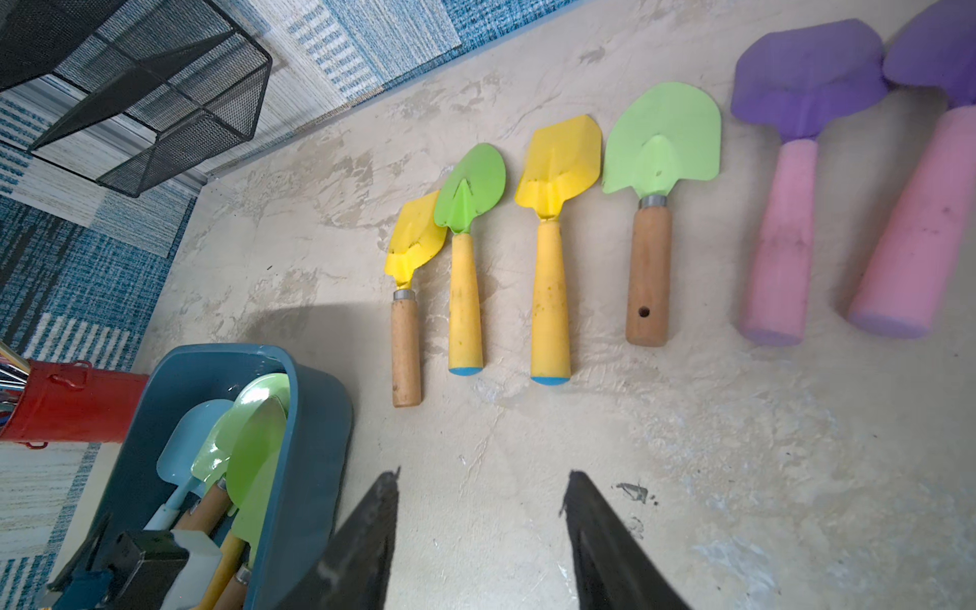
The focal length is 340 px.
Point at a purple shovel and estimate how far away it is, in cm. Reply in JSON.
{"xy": [808, 74], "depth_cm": 19.3}
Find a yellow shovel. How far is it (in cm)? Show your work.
Pixel: (560, 174)
Endpoints: (530, 369), (566, 121)
Apparent span = sqrt((566 - 530)^2 + (369 - 121)^2) = 251 px
Actual span ≈ 19.0 cm
Depth = focal length * actual span / apparent span = 340 * 19.0 / 251 = 25.7 cm
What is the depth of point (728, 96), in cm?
23.7
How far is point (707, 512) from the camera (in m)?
0.175
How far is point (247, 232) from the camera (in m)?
0.513
